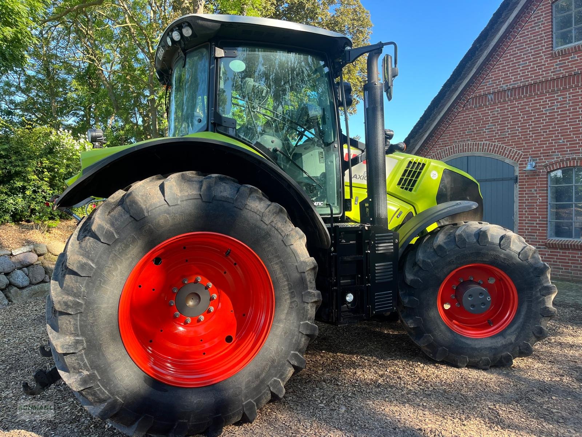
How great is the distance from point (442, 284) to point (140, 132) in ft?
48.3

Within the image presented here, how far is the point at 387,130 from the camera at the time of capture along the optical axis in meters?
3.61

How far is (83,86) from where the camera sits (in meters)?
15.9

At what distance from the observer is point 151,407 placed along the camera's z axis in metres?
1.92

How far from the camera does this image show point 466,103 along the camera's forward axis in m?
9.33

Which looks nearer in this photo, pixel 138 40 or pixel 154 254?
pixel 154 254

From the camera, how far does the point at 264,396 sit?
216cm

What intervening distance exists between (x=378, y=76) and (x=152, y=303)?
2254mm

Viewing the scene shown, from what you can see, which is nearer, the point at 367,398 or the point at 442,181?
the point at 367,398

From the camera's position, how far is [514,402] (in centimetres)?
240

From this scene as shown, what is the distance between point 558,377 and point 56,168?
9447 millimetres

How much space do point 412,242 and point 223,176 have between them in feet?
5.95

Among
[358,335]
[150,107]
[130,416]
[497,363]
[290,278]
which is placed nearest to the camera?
[130,416]

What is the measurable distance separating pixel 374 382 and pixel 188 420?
52.4 inches

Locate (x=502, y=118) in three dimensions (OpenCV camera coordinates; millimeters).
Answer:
(4802, -2267, 8648)

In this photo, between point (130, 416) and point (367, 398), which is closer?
point (130, 416)

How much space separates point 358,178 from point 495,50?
7.55m

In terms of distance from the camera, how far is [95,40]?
1254 cm

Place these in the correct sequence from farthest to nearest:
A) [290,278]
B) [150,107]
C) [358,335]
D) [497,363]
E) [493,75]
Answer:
[150,107] → [493,75] → [358,335] → [497,363] → [290,278]

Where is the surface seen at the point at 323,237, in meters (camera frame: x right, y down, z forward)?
(0.22, 0.13, 2.50)

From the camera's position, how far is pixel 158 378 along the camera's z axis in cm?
200

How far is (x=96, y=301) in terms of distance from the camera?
74.0 inches

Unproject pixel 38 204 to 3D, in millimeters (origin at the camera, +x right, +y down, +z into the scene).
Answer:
(-5253, -299, 7934)
